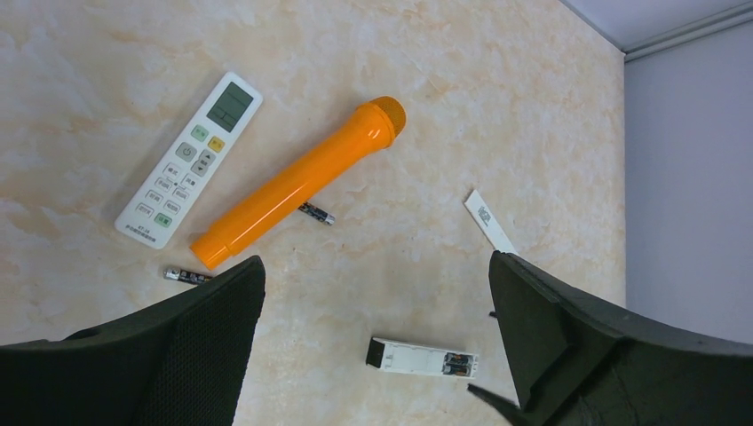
Q: With x counting up from the image's left edge, would assigning the orange tube's x to the remote by mistake give an x that is too small or too large? Format: JSON
A: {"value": "too large"}
Q: After flipping this image so left swaps with right, is the remote on the left or right? Format: JSON
A: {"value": "right"}
Q: Sliding a ruler held flat across the picture from its bottom edge upward, which of the remote or the orange tube does the ruler reach first? Format: JSON
A: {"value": "the remote"}
